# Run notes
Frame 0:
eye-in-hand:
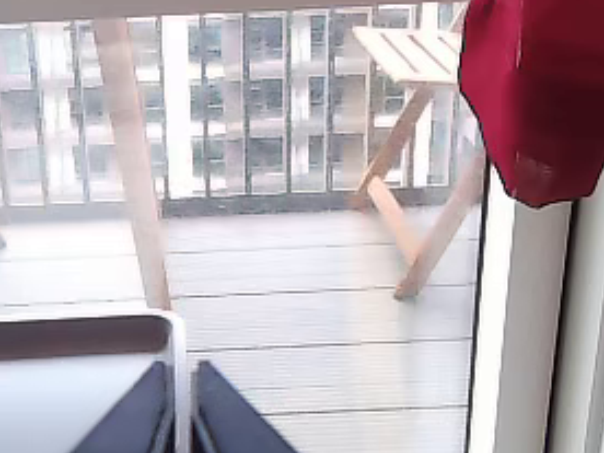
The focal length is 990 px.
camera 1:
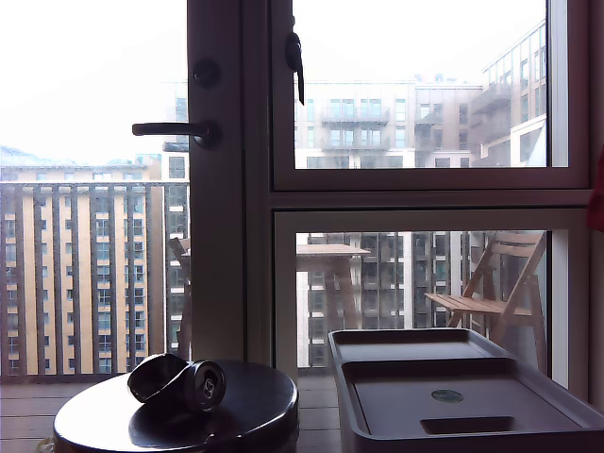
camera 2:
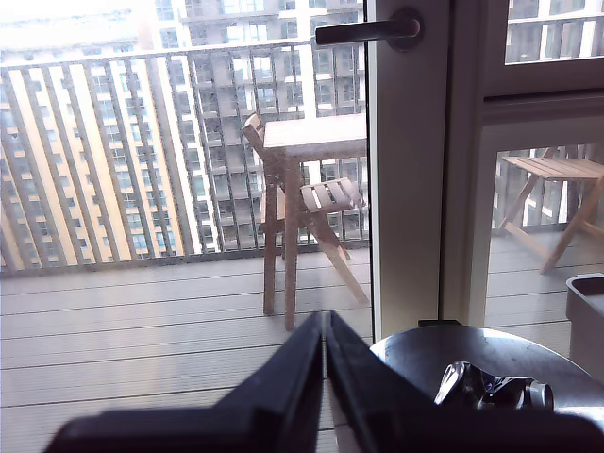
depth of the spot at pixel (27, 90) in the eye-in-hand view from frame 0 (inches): 30.1
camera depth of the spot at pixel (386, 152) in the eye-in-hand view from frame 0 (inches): 31.9
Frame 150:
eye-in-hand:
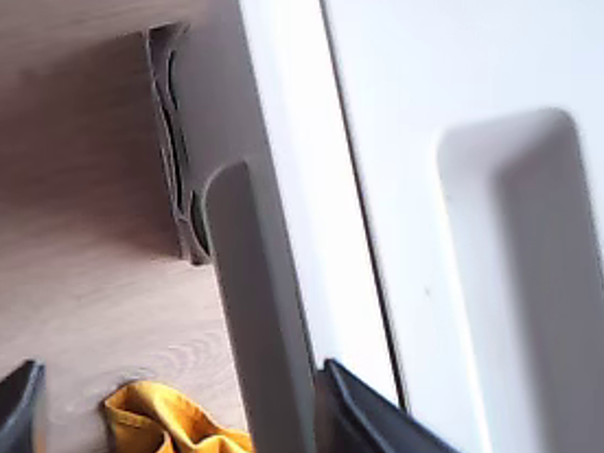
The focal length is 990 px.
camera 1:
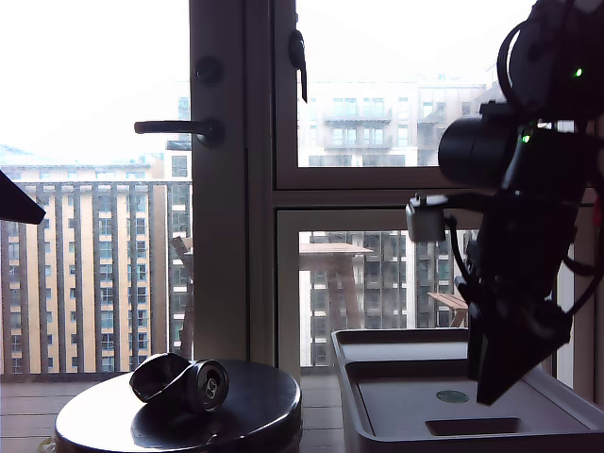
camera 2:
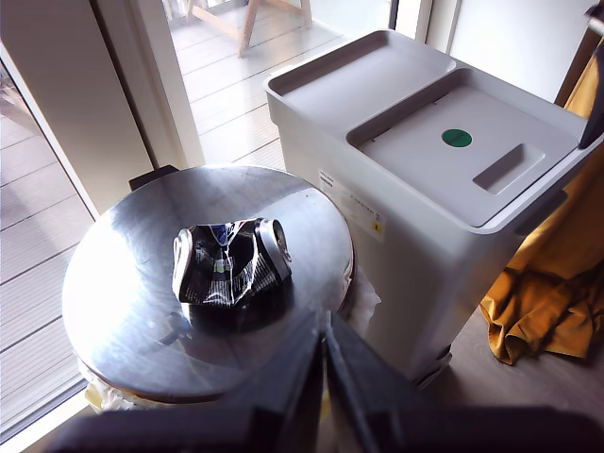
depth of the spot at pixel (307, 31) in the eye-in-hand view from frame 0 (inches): 30.2
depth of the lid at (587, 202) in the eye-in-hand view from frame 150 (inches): 8.9
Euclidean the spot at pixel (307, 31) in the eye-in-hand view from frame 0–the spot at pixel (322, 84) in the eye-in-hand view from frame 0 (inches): 1.7
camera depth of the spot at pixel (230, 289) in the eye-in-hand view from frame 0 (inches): 34.1
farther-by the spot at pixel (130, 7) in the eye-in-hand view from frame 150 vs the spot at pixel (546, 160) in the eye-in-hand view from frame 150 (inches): 23.9
